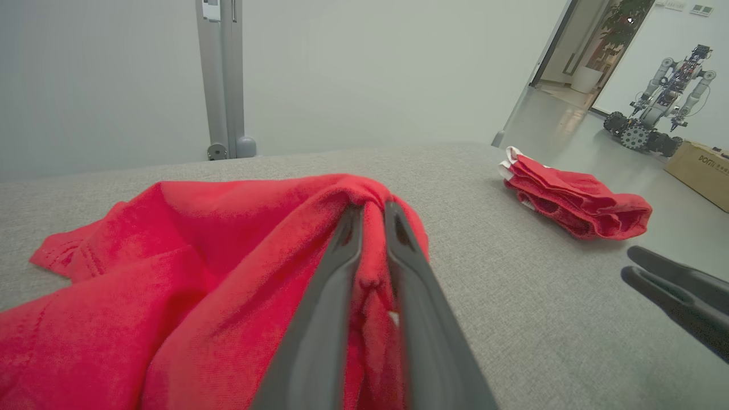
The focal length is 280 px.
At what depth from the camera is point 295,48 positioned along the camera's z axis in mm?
514

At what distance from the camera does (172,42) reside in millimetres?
442

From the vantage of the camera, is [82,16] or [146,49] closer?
[82,16]

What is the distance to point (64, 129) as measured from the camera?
17.01 inches

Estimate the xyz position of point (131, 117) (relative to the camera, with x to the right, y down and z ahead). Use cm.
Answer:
(-40.7, -14.2, 47.4)

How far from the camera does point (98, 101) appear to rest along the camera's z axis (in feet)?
1.432

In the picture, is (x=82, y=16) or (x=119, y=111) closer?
(x=82, y=16)

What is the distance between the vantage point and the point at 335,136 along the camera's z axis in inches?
26.06

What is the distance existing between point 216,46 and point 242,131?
15.5cm

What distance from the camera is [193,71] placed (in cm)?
47.3

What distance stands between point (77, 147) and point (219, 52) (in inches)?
11.59

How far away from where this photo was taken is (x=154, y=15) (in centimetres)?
40.6

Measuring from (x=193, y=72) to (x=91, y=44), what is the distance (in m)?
0.138

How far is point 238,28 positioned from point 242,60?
0.050m

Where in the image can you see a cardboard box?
(700, 170)

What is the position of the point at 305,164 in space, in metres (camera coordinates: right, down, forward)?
(-0.062, -0.036, 0.295)

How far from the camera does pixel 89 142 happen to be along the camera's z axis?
0.463 metres

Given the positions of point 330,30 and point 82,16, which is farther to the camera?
point 330,30
